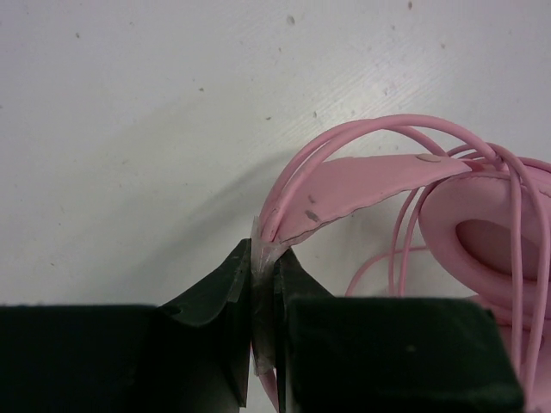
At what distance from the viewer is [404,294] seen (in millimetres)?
327

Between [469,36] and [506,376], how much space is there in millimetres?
359

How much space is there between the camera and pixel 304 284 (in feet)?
0.309

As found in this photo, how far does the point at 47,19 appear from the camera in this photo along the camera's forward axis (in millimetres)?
273

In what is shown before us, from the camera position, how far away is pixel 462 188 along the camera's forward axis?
0.553 ft

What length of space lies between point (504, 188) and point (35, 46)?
35.2 cm

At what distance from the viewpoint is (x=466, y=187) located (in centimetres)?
16.7

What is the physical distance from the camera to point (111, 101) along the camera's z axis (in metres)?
0.284

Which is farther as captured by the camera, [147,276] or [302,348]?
[147,276]

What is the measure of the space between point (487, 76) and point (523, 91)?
0.127 ft

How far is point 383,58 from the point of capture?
0.299 metres

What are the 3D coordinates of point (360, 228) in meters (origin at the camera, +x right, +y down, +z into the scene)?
(0.077, 0.016, 0.316)

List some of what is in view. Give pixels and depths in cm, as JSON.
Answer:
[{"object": "headphones", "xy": [469, 214], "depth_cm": 17.4}]

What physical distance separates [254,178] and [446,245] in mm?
167

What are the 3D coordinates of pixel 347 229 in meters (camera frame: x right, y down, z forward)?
(0.065, 0.017, 0.315)

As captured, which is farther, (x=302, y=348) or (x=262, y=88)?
(x=262, y=88)

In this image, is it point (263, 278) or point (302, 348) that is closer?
point (302, 348)

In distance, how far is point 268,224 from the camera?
5.09 inches
